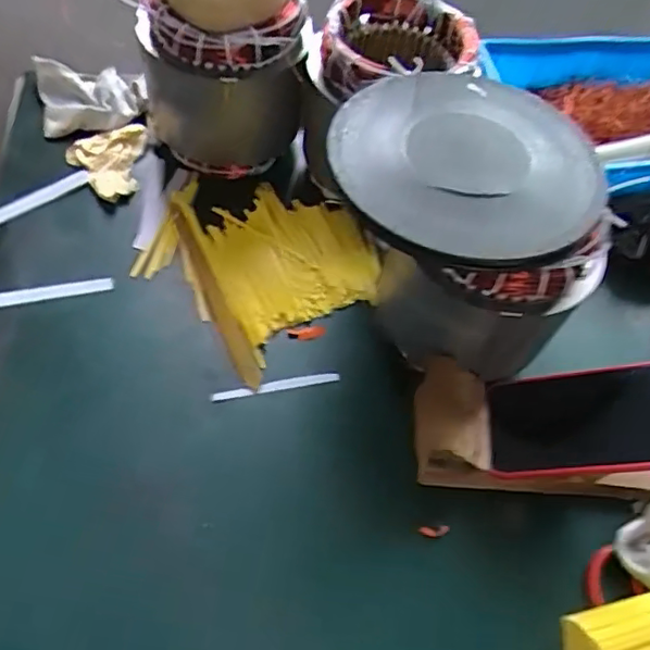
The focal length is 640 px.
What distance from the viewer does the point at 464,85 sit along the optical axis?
1.726 ft

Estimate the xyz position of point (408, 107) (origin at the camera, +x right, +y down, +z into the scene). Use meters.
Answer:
(0.064, -0.168, 0.497)

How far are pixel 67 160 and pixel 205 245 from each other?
0.172 m

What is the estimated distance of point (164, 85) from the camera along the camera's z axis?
0.606 metres

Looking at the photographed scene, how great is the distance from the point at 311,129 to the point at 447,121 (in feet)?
0.502

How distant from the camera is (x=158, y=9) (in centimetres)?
53.7

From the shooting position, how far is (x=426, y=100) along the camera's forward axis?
0.508 meters

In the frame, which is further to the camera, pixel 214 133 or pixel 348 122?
pixel 214 133

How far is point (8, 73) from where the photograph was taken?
1.077 metres

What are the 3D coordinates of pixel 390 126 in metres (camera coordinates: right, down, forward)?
(0.050, -0.149, 0.486)

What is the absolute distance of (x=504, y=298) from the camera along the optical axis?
46.1cm

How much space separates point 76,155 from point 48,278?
14.0 centimetres

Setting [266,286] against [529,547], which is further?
[266,286]

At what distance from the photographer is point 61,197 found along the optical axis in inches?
24.51

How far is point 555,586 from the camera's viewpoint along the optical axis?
484mm

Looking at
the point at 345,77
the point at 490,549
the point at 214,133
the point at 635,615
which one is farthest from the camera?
the point at 214,133

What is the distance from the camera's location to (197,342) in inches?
22.27

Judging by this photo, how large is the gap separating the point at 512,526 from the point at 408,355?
16.2cm

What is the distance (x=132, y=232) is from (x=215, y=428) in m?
0.218

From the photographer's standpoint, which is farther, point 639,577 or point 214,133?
point 214,133

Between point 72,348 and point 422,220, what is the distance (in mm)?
314

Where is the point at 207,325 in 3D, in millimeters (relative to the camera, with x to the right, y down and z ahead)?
(-105, 0, 573)

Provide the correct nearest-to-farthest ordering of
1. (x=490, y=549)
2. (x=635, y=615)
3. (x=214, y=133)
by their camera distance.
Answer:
(x=635, y=615) → (x=490, y=549) → (x=214, y=133)
